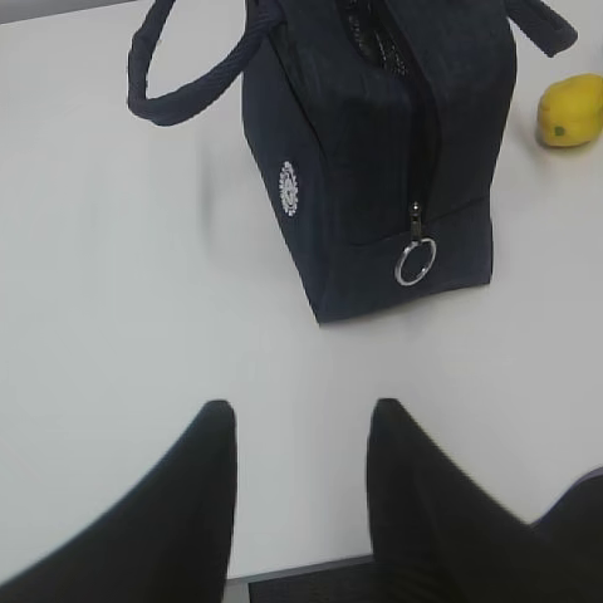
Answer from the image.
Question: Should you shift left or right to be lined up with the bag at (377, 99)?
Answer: right

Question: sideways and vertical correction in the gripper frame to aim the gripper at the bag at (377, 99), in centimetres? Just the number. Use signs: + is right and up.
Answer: 3.0, 5.6

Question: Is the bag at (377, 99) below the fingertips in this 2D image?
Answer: no

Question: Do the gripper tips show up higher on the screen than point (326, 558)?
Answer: yes

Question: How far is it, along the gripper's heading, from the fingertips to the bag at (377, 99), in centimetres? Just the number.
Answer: 14.4

